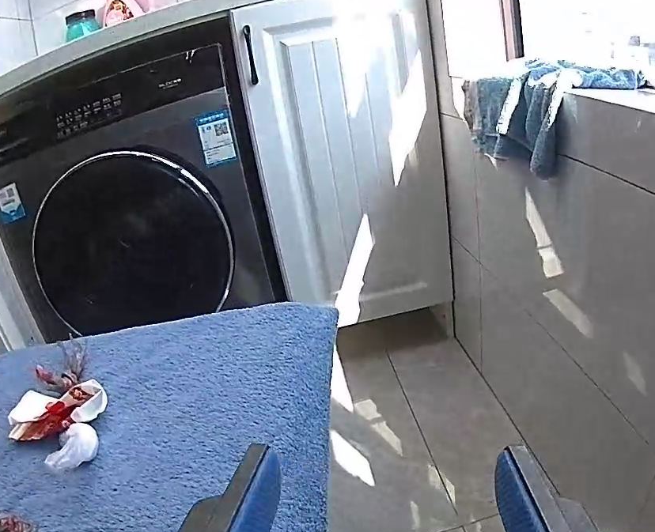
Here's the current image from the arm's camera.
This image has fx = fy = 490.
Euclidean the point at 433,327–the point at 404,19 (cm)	82.7
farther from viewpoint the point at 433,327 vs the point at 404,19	point at 433,327
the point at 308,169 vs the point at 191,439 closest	point at 191,439
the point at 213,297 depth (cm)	107.4
